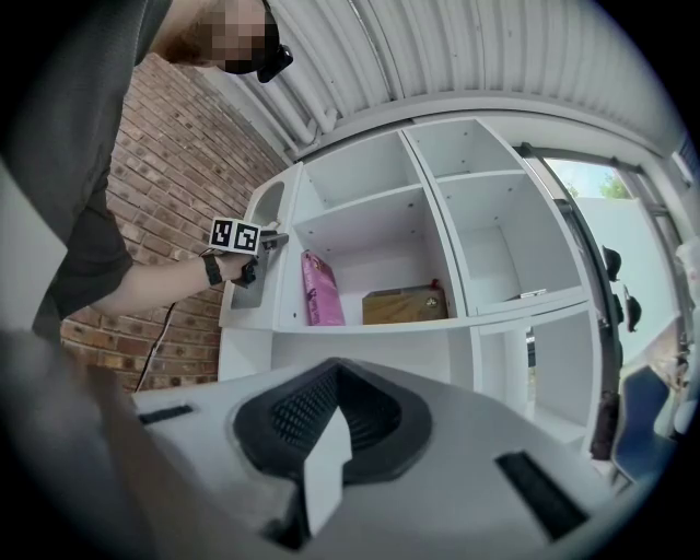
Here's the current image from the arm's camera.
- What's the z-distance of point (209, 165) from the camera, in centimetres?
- 55.7 cm
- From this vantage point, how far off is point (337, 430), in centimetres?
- 49.0 cm
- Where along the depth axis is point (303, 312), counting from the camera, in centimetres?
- 47.5 cm
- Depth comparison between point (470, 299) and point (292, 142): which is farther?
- point (292, 142)
